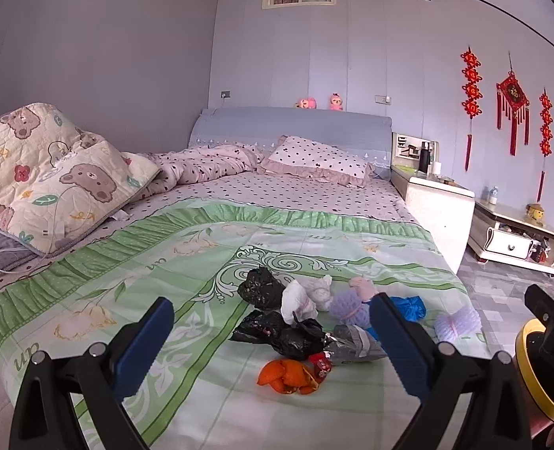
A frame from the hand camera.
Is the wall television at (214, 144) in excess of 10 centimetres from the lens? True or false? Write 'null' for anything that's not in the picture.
null
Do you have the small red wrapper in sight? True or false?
True
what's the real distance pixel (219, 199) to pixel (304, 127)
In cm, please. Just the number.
139.8
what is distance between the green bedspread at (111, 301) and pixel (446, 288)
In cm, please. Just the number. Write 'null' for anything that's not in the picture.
65.9
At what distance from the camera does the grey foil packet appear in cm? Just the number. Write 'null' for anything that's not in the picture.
26.7
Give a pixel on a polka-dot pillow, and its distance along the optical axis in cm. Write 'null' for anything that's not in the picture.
(317, 158), 172.3 centimetres
